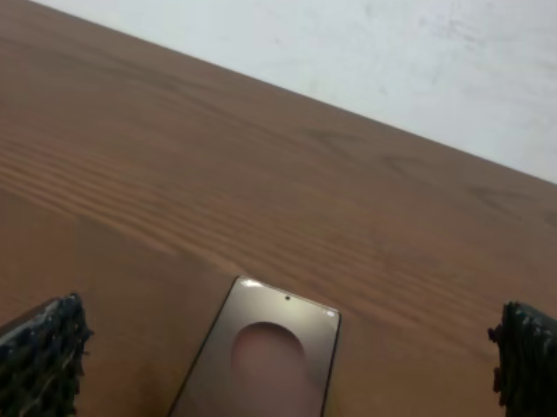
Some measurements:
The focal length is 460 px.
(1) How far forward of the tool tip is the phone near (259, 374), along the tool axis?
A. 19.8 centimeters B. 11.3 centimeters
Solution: B. 11.3 centimeters
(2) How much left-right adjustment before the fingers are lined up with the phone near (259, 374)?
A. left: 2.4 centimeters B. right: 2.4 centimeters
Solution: A. left: 2.4 centimeters
